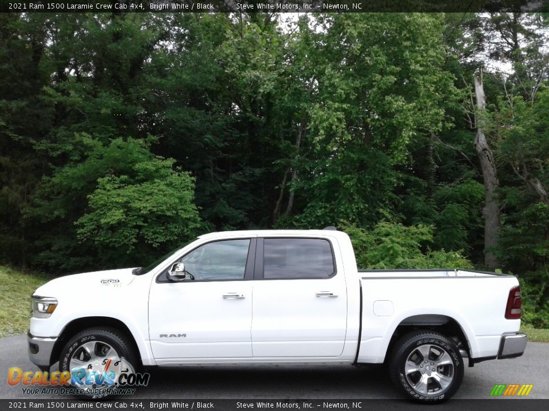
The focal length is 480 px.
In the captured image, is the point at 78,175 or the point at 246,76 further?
the point at 246,76

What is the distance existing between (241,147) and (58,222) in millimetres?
9875

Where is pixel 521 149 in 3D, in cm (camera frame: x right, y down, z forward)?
(817, -186, 1580)

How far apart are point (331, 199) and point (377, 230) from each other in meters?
4.80

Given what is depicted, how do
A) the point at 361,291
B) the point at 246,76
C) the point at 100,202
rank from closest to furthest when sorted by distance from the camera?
1. the point at 361,291
2. the point at 100,202
3. the point at 246,76

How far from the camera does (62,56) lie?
2270cm

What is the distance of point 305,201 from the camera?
2419 centimetres

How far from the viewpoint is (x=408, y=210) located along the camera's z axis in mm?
22906

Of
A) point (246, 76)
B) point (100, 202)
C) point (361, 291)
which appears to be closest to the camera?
point (361, 291)

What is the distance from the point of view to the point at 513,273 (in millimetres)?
17531

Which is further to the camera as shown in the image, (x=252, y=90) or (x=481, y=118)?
(x=252, y=90)

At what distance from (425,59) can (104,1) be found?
49.5ft

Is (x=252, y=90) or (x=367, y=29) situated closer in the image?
(x=367, y=29)

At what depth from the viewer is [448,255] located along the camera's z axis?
14523mm

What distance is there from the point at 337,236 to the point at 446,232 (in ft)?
55.1

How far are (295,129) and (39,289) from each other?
20599 millimetres

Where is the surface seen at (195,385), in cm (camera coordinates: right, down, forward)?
(-96, 219, 581)

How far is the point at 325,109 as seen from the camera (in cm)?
1852

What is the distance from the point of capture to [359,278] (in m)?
5.36

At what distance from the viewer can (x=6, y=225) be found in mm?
23672

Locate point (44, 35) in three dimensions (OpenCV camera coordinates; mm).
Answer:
(-11254, -8367, 23438)

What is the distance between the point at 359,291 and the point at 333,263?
0.44 metres

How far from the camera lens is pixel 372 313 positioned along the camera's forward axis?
206 inches
